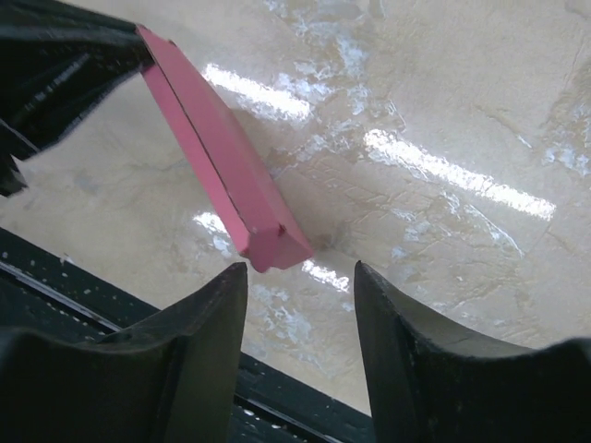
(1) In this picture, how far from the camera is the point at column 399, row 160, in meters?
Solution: I'd say 0.255 meters.
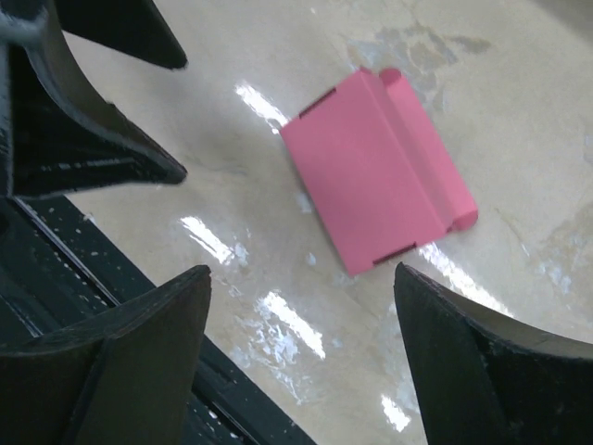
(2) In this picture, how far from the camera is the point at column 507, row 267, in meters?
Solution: I'd say 0.284 meters.
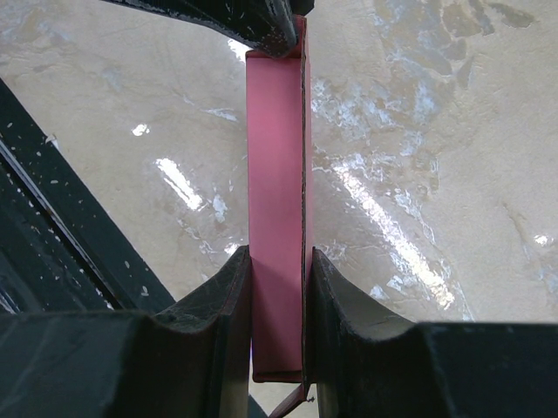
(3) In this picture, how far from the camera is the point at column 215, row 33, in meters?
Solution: I'd say 0.260 meters.
